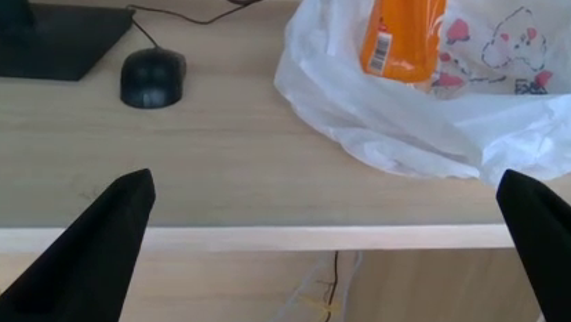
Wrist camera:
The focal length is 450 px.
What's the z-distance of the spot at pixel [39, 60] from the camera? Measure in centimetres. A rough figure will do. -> 43 centimetres
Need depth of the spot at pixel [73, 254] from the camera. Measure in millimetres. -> 94 millimetres
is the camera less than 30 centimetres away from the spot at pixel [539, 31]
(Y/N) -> N
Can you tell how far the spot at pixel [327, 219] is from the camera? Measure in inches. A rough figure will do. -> 11 inches
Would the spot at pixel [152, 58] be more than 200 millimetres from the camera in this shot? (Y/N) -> Y
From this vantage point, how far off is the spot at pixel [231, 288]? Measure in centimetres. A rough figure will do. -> 94 centimetres
